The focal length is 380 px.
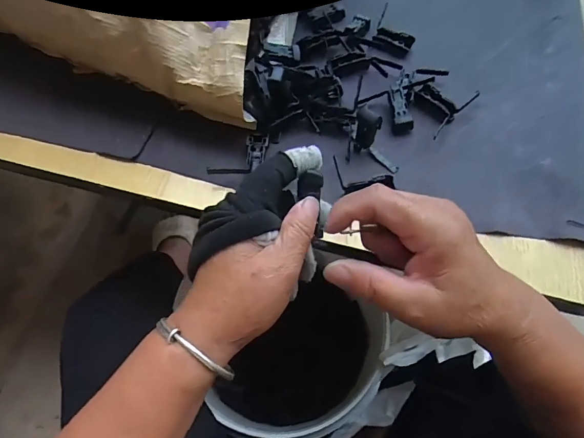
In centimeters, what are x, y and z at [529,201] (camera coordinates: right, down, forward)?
(21.4, -1.6, 34.3)

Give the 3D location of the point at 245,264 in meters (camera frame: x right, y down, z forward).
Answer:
(-0.027, 0.026, 0.219)

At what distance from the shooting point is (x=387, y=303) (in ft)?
0.700

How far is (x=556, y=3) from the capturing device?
1.573 ft

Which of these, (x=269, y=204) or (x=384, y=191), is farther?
(x=269, y=204)

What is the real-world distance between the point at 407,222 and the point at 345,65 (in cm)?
27.6

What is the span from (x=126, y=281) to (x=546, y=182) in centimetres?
47.0

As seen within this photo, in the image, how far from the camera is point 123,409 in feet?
0.695

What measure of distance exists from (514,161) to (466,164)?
48 mm

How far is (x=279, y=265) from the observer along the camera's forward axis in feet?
0.737

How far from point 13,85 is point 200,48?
370 mm

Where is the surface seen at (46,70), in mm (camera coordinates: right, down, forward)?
(-353, -213, 550)

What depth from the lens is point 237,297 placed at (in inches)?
8.53

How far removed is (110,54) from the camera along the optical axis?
1.159 feet

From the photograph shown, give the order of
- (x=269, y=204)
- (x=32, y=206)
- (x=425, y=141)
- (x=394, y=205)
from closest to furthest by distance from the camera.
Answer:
(x=394, y=205), (x=269, y=204), (x=425, y=141), (x=32, y=206)

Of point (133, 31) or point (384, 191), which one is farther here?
point (133, 31)

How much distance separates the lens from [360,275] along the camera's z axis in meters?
0.214

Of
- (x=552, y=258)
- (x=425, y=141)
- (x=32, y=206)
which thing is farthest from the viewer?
(x=32, y=206)

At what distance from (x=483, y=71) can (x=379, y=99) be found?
134 millimetres

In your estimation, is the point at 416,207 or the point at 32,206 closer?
the point at 416,207

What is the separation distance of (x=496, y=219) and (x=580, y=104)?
0.189 m

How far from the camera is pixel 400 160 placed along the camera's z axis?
370 millimetres

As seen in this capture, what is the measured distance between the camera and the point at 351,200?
22.0cm
